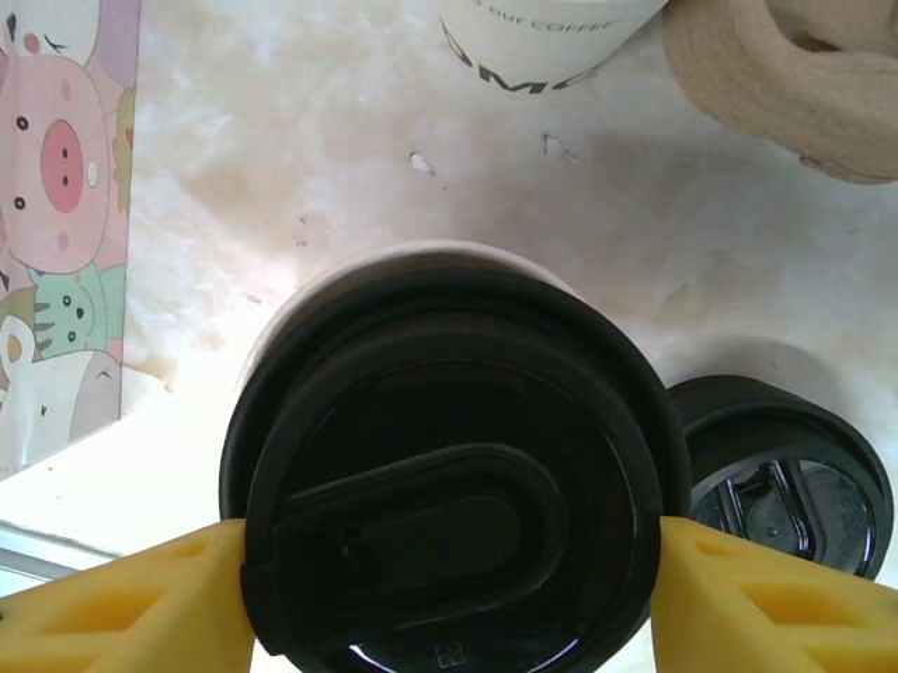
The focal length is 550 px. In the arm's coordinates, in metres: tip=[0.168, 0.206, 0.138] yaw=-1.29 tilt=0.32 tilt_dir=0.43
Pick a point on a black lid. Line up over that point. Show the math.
Black lid: pixel (466, 476)
Where the gripper would land: (452, 550)
Offset right in the image ≈ 0.002 m
Offset up in the image ≈ 0.015 m
Image right, in the arm's axes = (cos(yaw), sin(yaw)) = (cos(-1.29), sin(-1.29)) = (0.277, -0.961)
Image up, in the arm's axes = (-sin(yaw), cos(yaw)) = (0.961, 0.277)
Move = offset right · image right + offset up · image up = 0.002 · (0.277, -0.961) + 0.015 · (0.961, 0.277) = (0.015, 0.002) m
New position = tip + move = (0.168, 0.206) + (0.015, 0.002) = (0.183, 0.208) m
Length of the move = √(0.015² + 0.002²) = 0.015 m
Lined up already (within 0.02 m)? 0.015 < 0.02, so yes
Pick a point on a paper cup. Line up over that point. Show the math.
Paper cup: pixel (531, 48)
Where the gripper would land: (452, 550)
Offset right in the image ≈ 0.018 m
Offset up in the image ≈ 0.104 m
Image right, in the arm's axes = (cos(yaw), sin(yaw)) = (cos(-1.29), sin(-1.29)) = (0.277, -0.961)
Image up, in the arm's axes = (-sin(yaw), cos(yaw)) = (0.961, 0.277)
Move = offset right · image right + offset up · image up = 0.018 · (0.277, -0.961) + 0.104 · (0.961, 0.277) = (0.105, 0.012) m
New position = tip + move = (0.168, 0.206) + (0.105, 0.012) = (0.273, 0.218) m
Length of the move = √(0.105² + 0.012²) = 0.106 m
Lined up already (within 0.02 m)? 0.106 ≥ 0.02, so no
